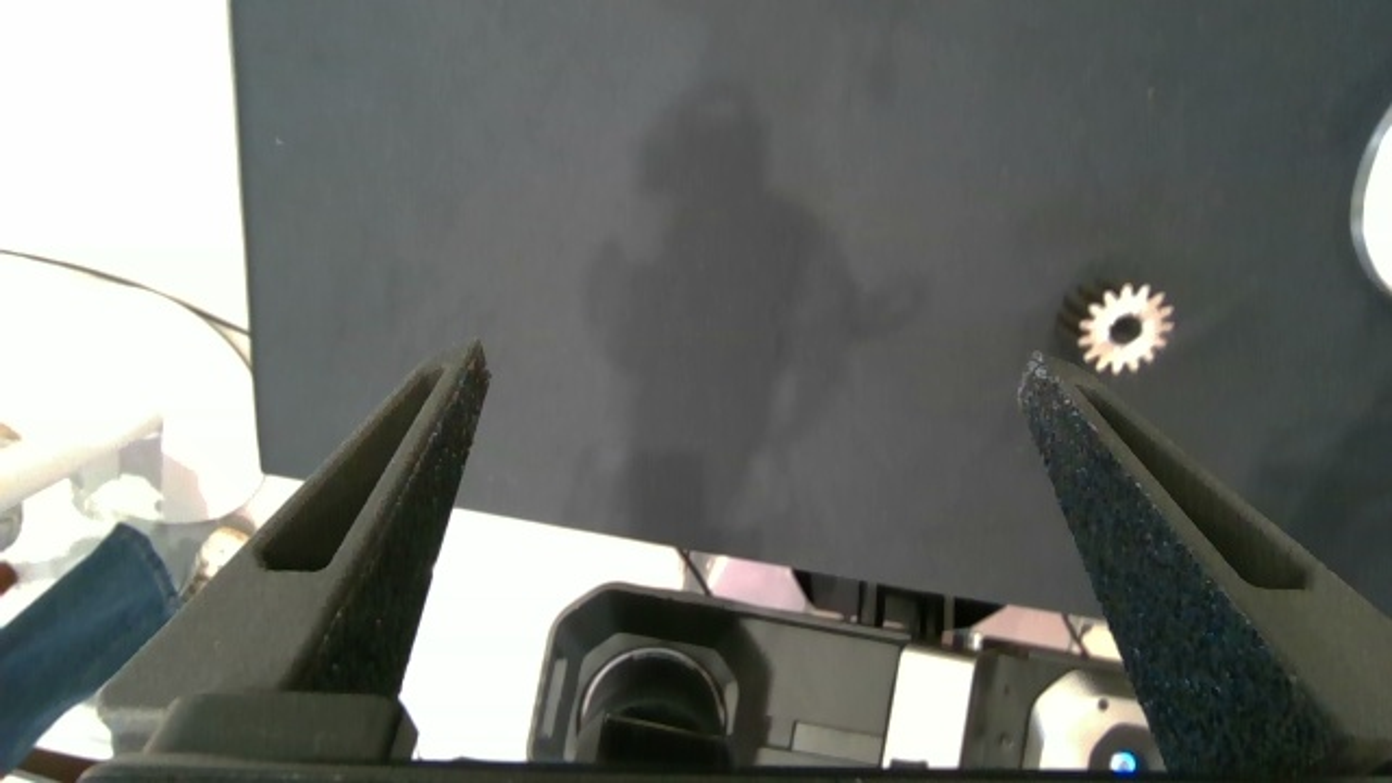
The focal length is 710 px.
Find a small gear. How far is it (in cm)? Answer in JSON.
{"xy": [1123, 329], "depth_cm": 33.1}
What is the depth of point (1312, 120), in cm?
31.1
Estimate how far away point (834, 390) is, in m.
0.367
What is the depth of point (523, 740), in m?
0.495
